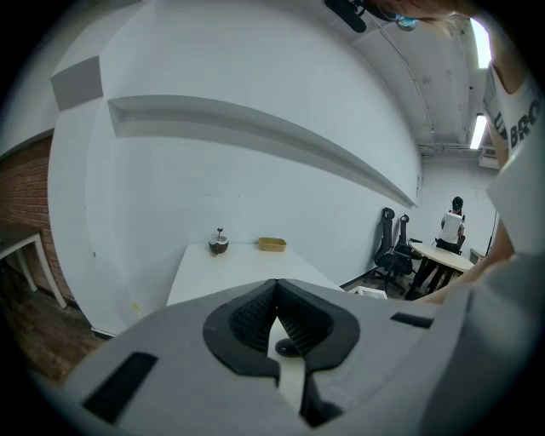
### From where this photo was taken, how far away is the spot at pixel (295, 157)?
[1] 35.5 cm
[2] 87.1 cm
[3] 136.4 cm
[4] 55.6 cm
2

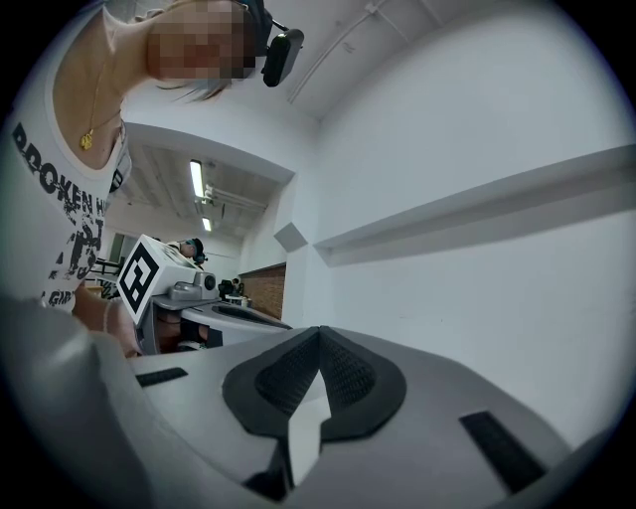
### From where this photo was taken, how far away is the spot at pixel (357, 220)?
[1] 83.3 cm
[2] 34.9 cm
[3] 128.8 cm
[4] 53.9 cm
1

